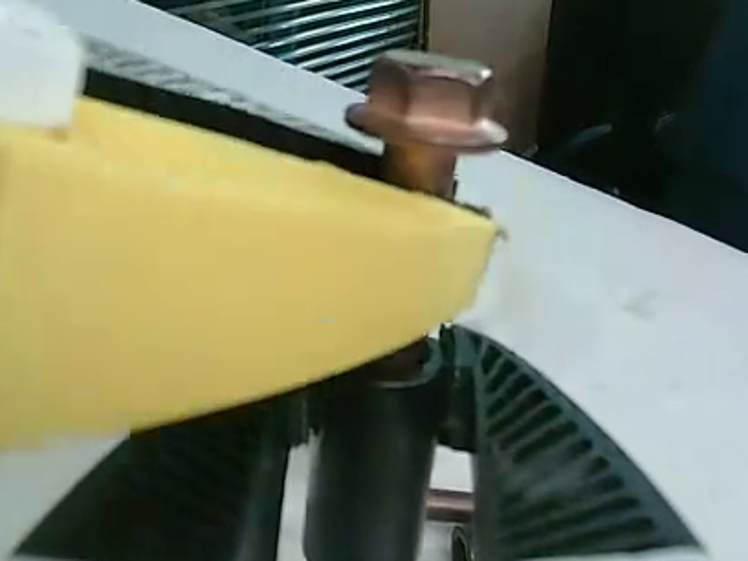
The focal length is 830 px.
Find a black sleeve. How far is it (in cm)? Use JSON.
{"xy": [369, 492], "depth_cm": 11.7}
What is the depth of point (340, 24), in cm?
127.8
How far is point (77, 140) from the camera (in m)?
0.060
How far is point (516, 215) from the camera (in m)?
0.465
